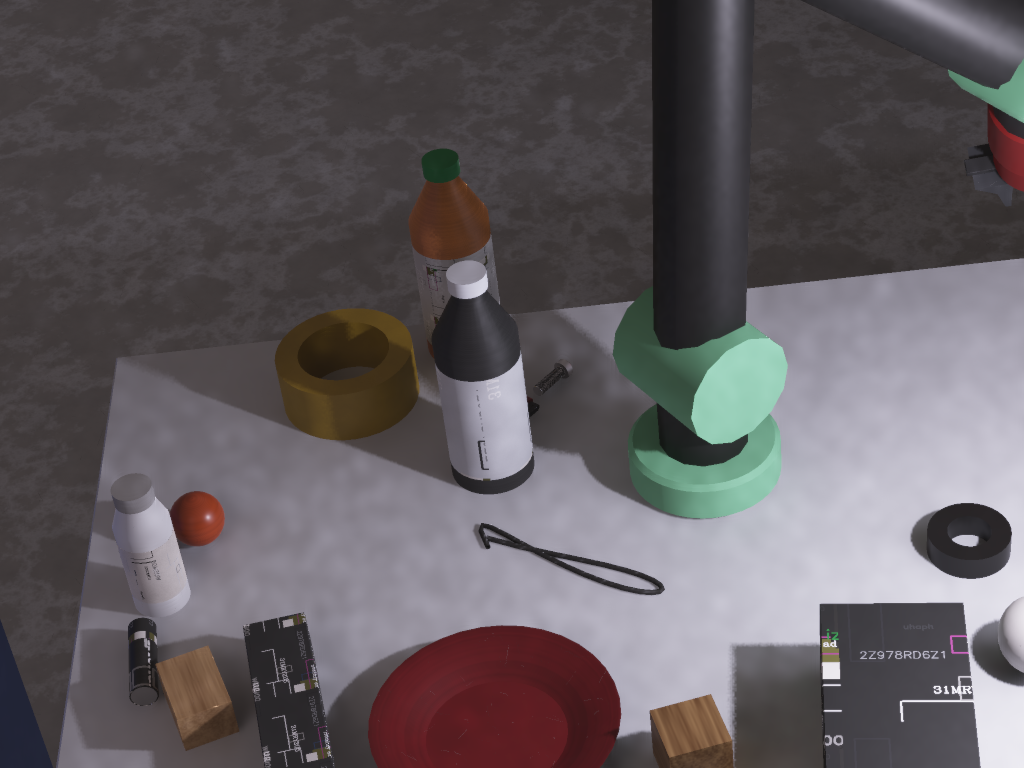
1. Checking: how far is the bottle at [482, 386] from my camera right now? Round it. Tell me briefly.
About 162cm from the camera.
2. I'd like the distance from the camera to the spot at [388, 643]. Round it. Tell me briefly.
Roughly 158cm from the viewpoint.
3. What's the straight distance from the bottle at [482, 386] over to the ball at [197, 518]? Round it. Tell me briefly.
Estimated: 24cm.
